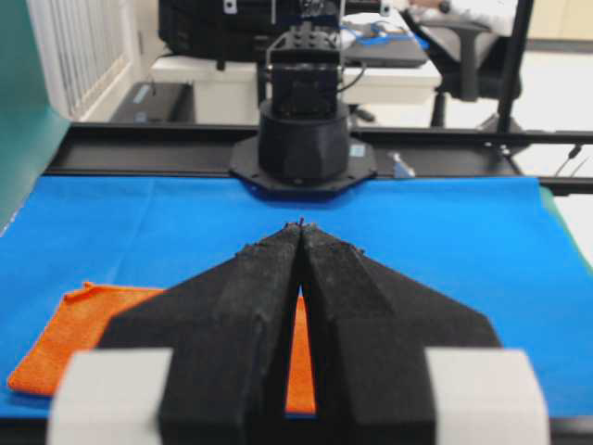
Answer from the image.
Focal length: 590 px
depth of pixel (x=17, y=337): 9.2 cm.
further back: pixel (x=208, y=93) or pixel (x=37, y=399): Pixel (x=208, y=93).
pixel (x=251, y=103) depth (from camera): 147.4 cm.
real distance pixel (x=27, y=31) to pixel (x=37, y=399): 89.4 cm.
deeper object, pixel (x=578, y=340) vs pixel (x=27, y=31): Pixel (x=27, y=31).
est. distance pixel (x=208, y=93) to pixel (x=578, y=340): 144.9 cm.
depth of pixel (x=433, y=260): 14.3 cm.
